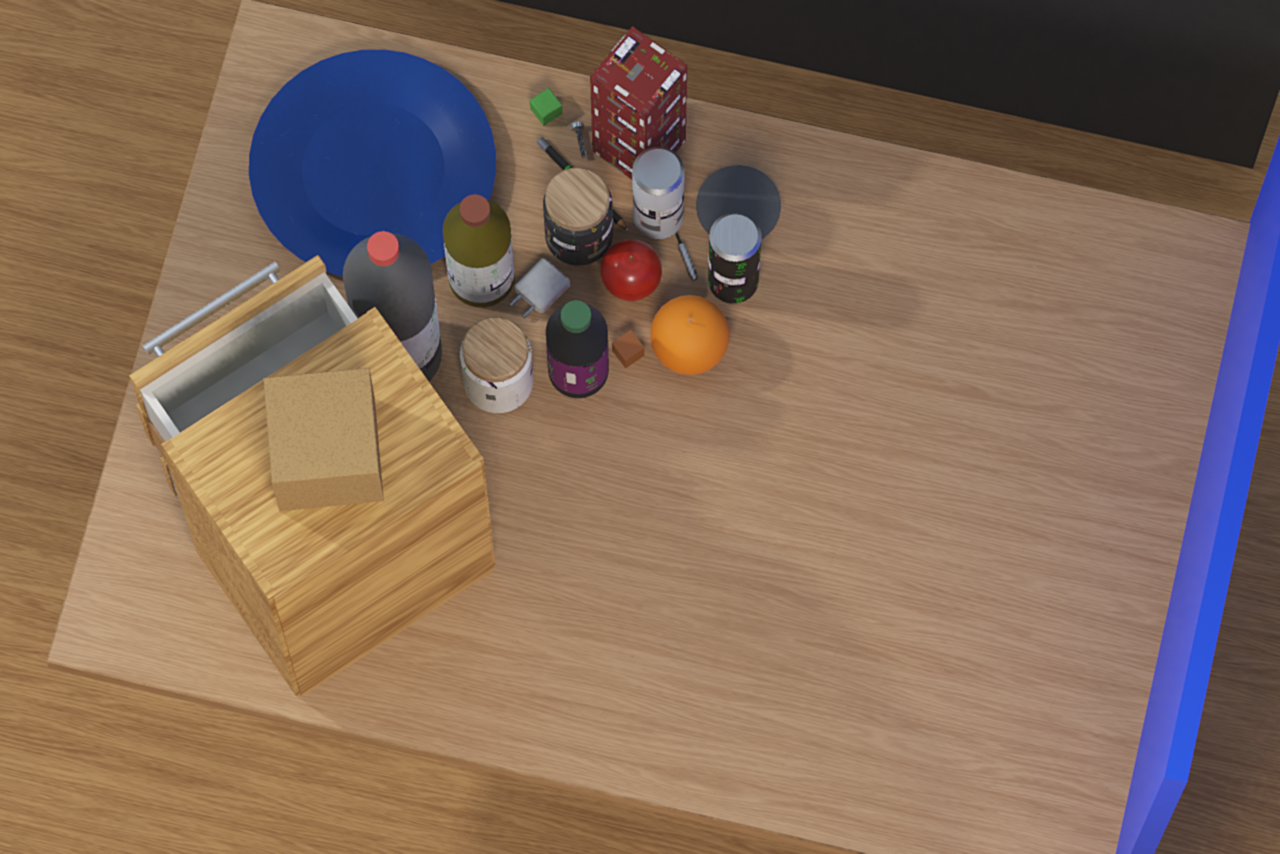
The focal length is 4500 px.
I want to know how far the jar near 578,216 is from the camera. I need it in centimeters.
460cm

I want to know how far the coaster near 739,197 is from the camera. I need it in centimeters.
472cm

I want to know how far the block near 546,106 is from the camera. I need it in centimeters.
473cm

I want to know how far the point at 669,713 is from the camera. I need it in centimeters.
454cm

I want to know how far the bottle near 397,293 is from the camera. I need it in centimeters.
442cm

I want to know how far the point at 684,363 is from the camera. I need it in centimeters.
461cm

